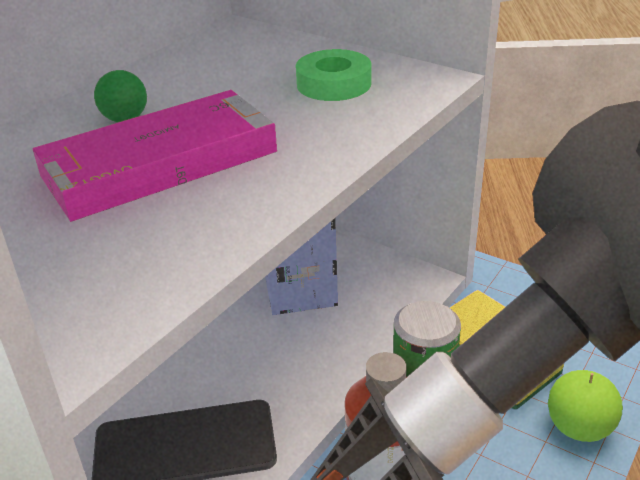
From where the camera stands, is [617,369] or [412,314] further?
[617,369]

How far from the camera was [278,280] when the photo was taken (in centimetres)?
78.2

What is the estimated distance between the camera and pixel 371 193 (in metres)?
0.867

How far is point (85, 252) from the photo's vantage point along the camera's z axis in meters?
0.516

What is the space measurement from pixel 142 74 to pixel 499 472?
47.9 cm

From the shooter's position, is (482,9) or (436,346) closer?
(436,346)

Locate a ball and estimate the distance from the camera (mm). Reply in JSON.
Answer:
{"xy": [120, 95], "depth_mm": 632}

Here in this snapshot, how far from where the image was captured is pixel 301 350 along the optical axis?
0.766 m

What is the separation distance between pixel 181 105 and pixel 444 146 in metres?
0.276

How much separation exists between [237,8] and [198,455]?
0.468m

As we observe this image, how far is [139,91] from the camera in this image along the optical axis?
0.642 m

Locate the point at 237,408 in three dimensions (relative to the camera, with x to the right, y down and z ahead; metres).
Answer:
(-0.073, 0.149, 0.698)

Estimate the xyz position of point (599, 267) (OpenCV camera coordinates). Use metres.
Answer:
(0.142, 0.014, 0.401)

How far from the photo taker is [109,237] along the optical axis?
1.735 feet

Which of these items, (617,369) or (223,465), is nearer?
(223,465)

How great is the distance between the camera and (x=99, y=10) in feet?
2.326

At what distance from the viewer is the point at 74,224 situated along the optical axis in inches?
21.37

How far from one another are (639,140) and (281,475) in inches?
15.56
